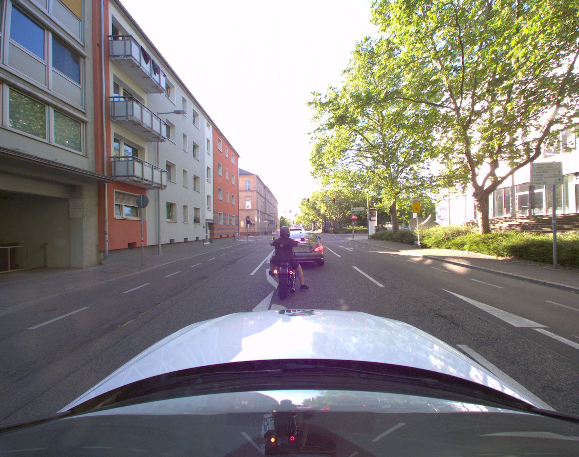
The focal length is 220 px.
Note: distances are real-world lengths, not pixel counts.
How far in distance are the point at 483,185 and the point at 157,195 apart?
1802 cm

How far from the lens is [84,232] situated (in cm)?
891

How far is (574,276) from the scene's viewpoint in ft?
20.1

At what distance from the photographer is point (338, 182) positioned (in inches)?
1063

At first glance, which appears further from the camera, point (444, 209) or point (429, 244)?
point (444, 209)

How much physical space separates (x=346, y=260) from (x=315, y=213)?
6316cm

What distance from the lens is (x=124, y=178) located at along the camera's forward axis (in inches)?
393

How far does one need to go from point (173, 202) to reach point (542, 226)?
24626 millimetres

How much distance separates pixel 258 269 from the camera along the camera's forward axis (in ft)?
27.2

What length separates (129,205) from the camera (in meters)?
11.4

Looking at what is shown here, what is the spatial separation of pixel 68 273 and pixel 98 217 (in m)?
2.66

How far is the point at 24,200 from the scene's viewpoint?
29.8 ft

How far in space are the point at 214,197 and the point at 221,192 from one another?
8.79 feet

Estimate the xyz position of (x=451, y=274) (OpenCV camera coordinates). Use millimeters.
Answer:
(5185, 1525, 7107)

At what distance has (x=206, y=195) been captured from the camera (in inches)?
816

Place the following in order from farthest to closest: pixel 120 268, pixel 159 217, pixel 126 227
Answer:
pixel 159 217 > pixel 126 227 > pixel 120 268

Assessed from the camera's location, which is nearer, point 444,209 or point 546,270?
point 546,270

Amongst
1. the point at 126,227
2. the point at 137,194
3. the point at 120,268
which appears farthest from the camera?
the point at 137,194

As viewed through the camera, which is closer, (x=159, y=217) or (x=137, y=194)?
(x=137, y=194)

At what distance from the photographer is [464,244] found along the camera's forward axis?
37.8 feet

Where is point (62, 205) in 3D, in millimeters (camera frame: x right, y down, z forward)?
(-9668, -896, 9055)

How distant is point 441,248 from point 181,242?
1747 centimetres

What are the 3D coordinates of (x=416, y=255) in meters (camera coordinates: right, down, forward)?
(6.88, 1.55, 12.09)
